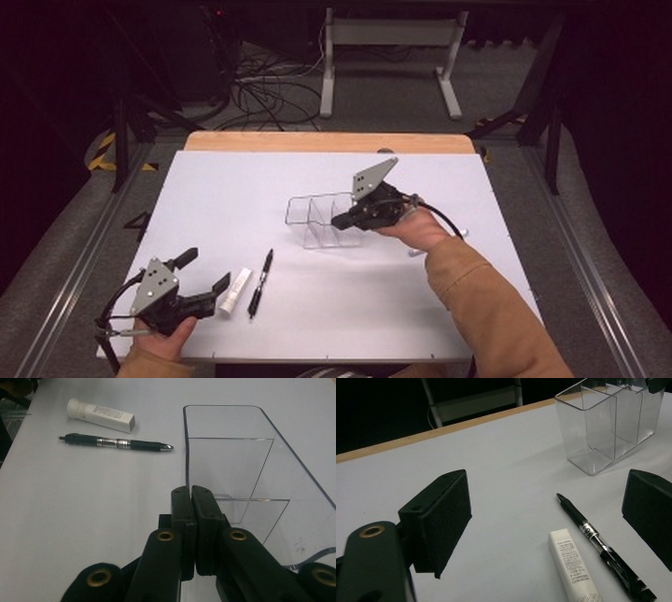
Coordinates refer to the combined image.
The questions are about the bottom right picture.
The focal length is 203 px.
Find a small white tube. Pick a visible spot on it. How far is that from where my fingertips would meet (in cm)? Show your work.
Where the fingertips would meet: at (550, 493), depth: about 11.2 cm
Small white tube: at (573, 565), depth: about 16.2 cm
Forward = object depth - fingertip depth = 16.2 - 11.2 = 5.0 cm
Right of the fingertips: about 2.3 cm
Down from the fingertips: about 5.8 cm
Distance = sqrt(forward^2 + right^2 + down^2) = sqrt(5.0^2 + 2.3^2 + 5.8^2) = 8.0 cm
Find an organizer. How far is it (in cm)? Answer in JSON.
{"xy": [610, 426], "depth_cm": 24.5}
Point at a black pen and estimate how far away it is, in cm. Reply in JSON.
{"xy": [603, 548], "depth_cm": 18.5}
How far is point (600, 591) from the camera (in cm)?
16.4
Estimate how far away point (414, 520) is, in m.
0.07
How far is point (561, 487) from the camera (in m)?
0.27
